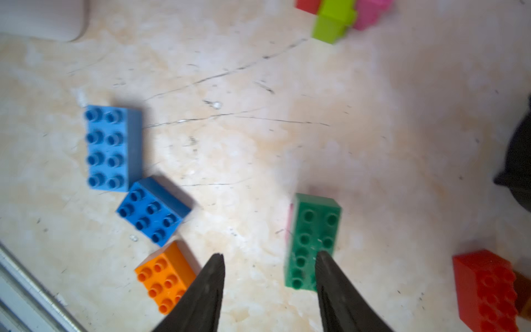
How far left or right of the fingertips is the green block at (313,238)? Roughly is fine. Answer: right: 3 cm
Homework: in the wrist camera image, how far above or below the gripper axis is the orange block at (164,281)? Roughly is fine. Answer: down: 7 cm
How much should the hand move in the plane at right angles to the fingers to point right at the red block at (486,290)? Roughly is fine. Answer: right: 18 cm / down: 7 cm
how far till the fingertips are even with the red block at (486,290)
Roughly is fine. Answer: about 3 cm
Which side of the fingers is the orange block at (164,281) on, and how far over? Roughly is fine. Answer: left: 9 cm
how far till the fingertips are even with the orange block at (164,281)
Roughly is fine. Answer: about 4 cm
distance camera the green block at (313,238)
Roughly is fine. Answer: about 13 cm
